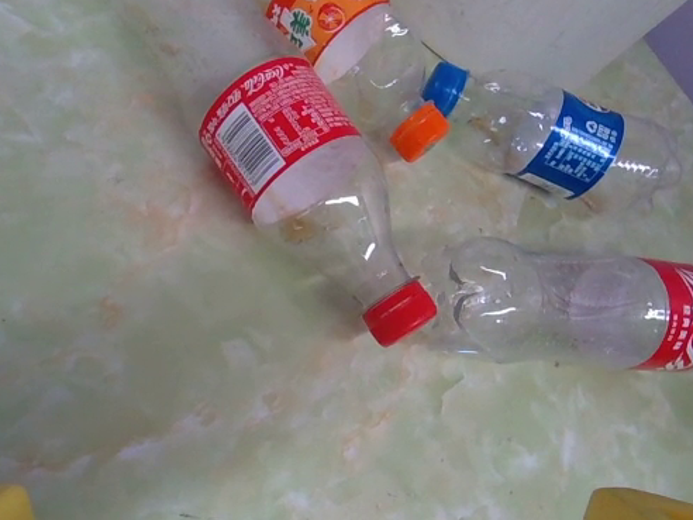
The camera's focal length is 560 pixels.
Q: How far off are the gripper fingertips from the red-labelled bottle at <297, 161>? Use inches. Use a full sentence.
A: The Euclidean distance from the gripper fingertips to the red-labelled bottle at <297, 161> is 6.2in.
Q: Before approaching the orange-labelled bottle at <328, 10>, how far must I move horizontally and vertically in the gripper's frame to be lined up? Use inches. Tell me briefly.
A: It's 0.3in to the right and 2.7in up.
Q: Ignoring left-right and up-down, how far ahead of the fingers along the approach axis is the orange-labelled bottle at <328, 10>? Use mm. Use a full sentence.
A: Measured along the approach axis, the fingertips are short of the orange-labelled bottle at <328, 10> by 250mm.
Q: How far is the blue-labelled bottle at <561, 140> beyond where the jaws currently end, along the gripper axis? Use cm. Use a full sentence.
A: The forward distance from the fingertips along the gripper's pointing direction to the blue-labelled bottle at <561, 140> is 25.7cm.
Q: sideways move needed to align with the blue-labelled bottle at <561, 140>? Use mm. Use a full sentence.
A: To line the gripper up with the blue-labelled bottle at <561, 140>, it needs to move 144mm to the right.
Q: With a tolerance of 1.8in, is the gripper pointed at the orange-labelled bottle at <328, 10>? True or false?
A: false
